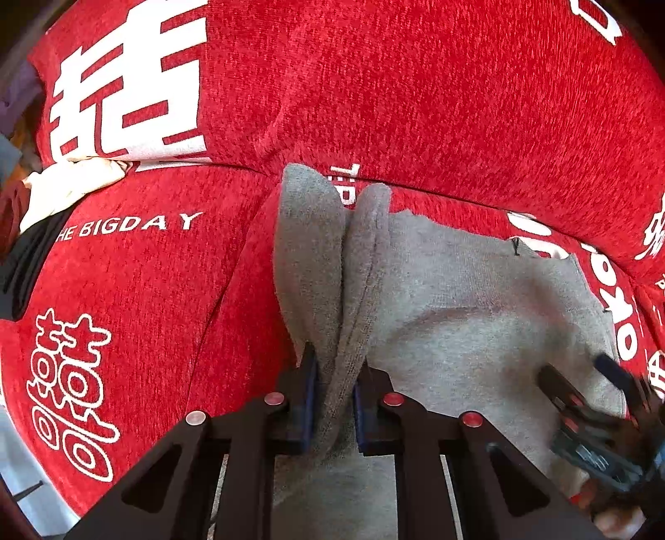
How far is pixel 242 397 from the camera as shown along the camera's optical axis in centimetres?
17.6

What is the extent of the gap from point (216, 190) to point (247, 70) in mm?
148

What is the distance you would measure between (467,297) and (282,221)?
0.152m

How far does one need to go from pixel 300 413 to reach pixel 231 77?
11.24 inches

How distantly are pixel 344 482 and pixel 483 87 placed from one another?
298 millimetres

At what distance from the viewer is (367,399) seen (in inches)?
3.28

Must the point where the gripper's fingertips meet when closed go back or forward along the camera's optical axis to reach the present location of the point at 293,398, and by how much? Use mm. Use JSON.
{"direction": "back", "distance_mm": 49}

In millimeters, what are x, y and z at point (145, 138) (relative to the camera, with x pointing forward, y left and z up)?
(211, 230, 176)

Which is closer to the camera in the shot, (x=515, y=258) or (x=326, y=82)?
(x=326, y=82)

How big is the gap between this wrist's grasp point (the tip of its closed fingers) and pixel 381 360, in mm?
42

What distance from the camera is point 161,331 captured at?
18.8cm

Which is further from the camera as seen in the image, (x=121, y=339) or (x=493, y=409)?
(x=121, y=339)

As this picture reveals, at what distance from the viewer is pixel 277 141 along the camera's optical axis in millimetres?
233

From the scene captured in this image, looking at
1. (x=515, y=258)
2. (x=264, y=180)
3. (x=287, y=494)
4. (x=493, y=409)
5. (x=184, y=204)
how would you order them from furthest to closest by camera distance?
(x=264, y=180) → (x=184, y=204) → (x=515, y=258) → (x=493, y=409) → (x=287, y=494)

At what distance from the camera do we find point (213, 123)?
0.703 feet

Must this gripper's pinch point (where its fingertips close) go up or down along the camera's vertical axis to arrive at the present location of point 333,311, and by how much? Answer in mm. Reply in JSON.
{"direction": "up", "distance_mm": 21}

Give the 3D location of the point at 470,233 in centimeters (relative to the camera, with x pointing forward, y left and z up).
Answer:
(24.0, -14.4, 5.2)

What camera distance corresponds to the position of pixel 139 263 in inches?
8.08

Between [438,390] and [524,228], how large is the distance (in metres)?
0.245

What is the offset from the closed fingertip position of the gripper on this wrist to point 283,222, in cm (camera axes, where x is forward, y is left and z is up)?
(1.2, 2.9, 6.9)

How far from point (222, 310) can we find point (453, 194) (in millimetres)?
268

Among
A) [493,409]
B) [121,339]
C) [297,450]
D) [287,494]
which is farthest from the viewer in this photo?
[121,339]

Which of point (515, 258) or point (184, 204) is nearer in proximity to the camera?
point (515, 258)

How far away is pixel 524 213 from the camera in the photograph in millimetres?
254

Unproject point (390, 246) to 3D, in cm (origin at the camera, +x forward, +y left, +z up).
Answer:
(21.1, -4.7, 3.0)

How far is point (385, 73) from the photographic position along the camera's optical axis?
156 millimetres

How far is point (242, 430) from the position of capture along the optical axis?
0.063 meters
